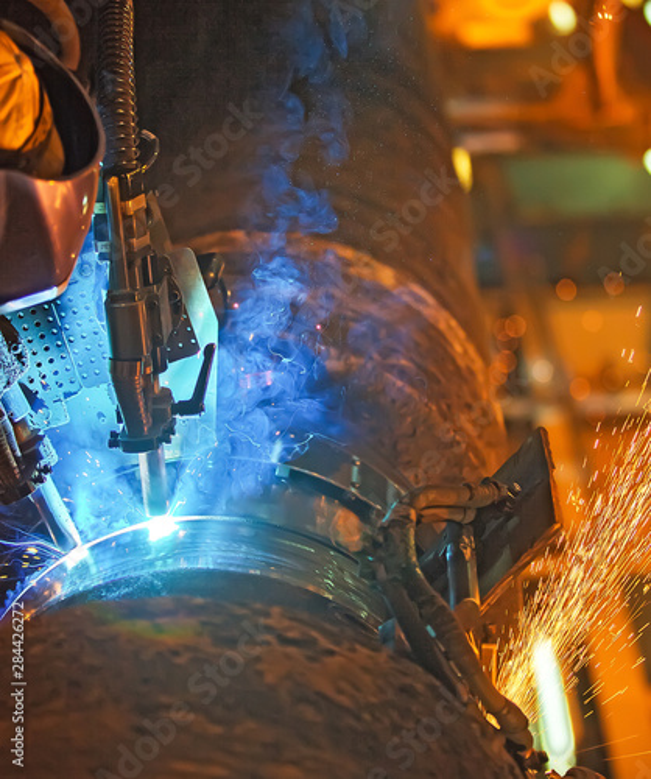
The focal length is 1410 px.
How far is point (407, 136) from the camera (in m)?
1.838
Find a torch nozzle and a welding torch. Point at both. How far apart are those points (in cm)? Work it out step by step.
Torch nozzle: pixel (56, 516), depth ≈ 142.3 cm
Welding torch: pixel (142, 338), depth ≈ 131.5 cm
Gap across the image ≈ 20.2 cm
Depth gap = 142.3 - 131.5 = 10.8 cm
Distance = sqrt(gap across the image^2 + depth gap^2) = sqrt(20.2^2 + 10.8^2) = 22.9 cm
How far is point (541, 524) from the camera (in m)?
1.419
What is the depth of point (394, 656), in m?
1.286
